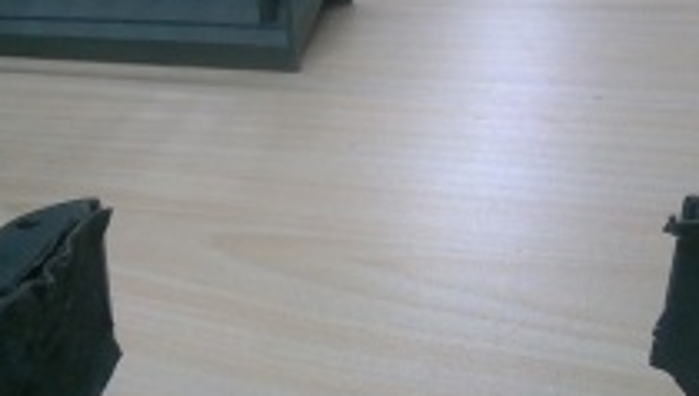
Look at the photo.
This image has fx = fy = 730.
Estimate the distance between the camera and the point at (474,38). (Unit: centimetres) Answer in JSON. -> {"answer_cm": 35.8}
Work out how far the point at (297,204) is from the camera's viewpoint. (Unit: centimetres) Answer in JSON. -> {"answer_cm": 24.7}
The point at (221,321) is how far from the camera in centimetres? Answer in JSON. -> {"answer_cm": 20.1}
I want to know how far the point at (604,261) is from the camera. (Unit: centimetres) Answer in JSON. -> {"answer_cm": 21.4}
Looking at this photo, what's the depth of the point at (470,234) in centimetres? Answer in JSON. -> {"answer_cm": 22.7}
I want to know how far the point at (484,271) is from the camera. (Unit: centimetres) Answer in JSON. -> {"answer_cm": 21.3}
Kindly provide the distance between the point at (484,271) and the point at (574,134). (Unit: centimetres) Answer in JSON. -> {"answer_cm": 8.9}
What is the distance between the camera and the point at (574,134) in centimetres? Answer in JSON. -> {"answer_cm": 27.5}
